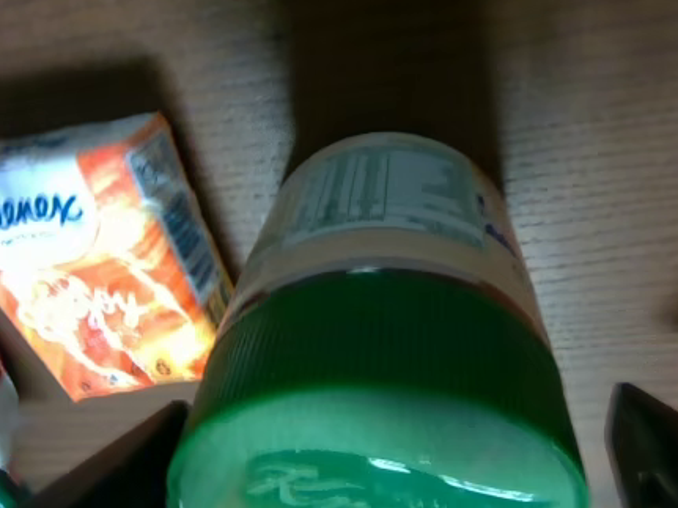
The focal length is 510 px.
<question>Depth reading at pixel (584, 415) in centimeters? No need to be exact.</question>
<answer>8 centimetres.</answer>
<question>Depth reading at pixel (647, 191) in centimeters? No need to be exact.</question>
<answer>13 centimetres.</answer>
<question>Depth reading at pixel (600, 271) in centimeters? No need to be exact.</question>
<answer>15 centimetres.</answer>
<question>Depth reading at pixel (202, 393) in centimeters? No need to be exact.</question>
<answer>8 centimetres.</answer>
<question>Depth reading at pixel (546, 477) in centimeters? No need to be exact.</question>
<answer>7 centimetres.</answer>
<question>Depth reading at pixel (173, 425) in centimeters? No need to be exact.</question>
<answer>9 centimetres.</answer>
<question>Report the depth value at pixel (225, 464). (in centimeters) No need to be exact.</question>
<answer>7 centimetres.</answer>
